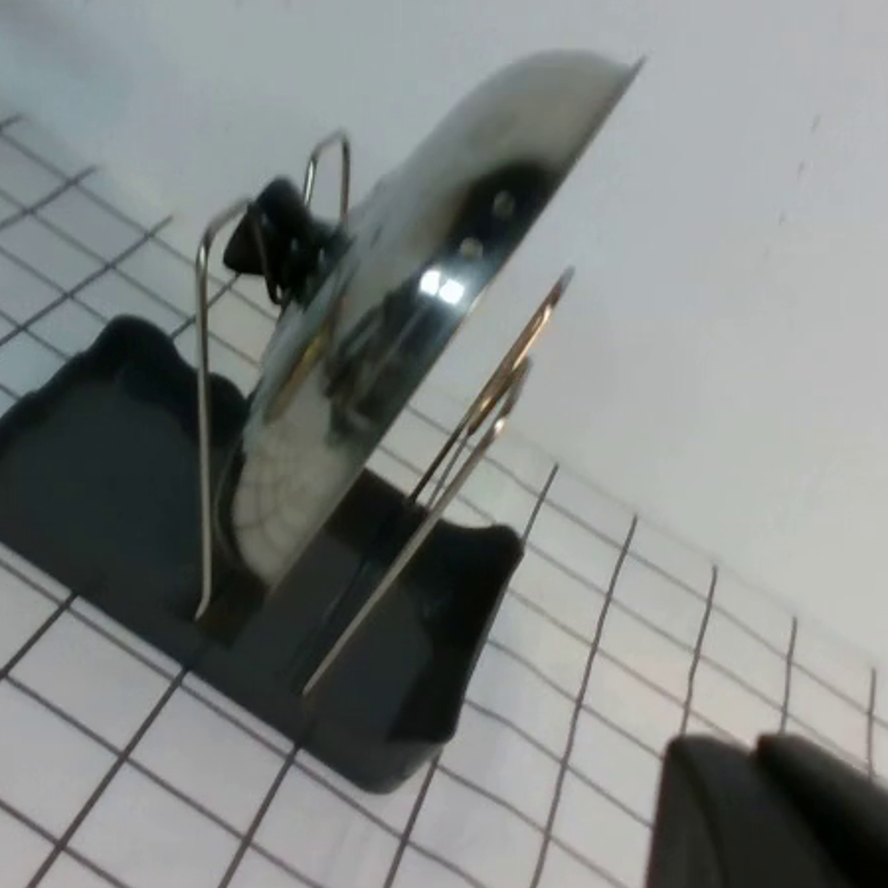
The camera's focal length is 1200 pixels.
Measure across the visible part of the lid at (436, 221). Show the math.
Real size ≈ 18.0 cm
Edges: (222, 527), (555, 52)
Size in pixels = √((555 - 222)² + (527 - 52)²) = 580 px
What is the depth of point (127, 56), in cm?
62.0
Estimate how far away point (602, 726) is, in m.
0.525
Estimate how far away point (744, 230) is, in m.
0.558
